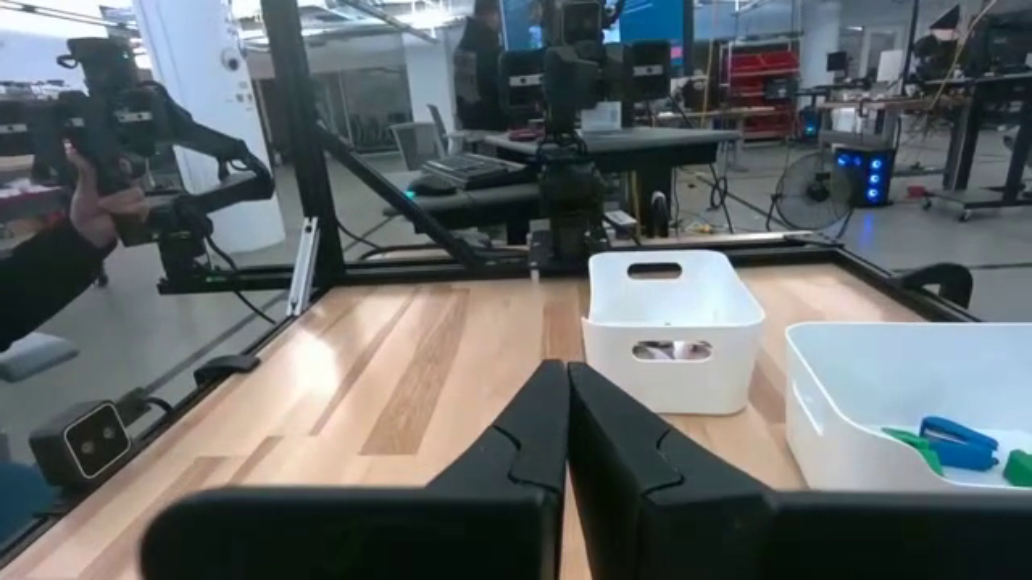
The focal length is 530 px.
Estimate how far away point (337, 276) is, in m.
0.788
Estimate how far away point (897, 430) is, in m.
0.347
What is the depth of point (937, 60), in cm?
403.2
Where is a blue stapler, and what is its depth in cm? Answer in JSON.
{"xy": [965, 448], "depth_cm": 32.9}
